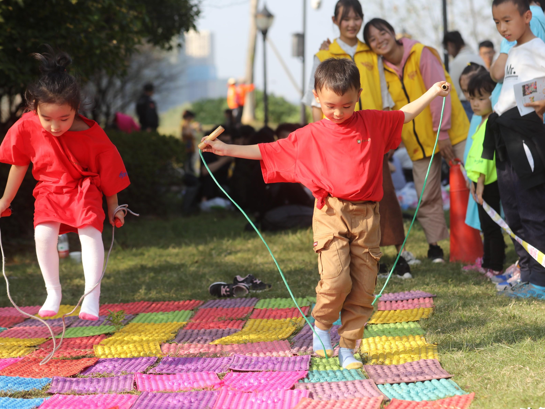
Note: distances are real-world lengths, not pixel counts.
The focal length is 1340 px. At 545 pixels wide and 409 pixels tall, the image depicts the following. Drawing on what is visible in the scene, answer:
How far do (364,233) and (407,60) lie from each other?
4.32 m

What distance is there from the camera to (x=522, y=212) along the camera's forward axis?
8.98 meters

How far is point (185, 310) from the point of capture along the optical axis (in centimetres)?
939

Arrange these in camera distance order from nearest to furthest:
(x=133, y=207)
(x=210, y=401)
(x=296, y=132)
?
(x=210, y=401), (x=296, y=132), (x=133, y=207)

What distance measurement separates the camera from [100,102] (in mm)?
46386

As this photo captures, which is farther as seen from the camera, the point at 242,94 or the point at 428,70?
the point at 242,94

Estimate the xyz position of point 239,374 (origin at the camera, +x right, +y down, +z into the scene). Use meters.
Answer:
(-0.15, 0.79, 6.28)

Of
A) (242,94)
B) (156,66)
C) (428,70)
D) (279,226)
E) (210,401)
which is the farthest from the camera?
(156,66)

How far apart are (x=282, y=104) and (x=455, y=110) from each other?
51.7m

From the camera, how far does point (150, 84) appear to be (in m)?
32.9

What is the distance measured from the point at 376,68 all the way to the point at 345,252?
4.09m

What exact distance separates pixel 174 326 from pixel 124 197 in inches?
415

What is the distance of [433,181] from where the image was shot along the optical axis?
11.3 metres

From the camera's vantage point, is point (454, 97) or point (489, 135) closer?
point (489, 135)

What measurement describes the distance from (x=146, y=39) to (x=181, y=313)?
58.3 feet

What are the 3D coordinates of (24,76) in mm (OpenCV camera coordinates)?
(-2512, -1291, 13638)

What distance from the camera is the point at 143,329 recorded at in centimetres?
834

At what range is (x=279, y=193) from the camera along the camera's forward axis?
16.4m

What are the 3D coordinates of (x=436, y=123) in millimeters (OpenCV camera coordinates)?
(1321, -653, 10823)

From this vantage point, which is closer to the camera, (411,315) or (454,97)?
(411,315)

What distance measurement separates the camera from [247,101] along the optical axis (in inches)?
2440

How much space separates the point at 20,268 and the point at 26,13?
2790 millimetres

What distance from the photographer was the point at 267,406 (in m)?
5.47
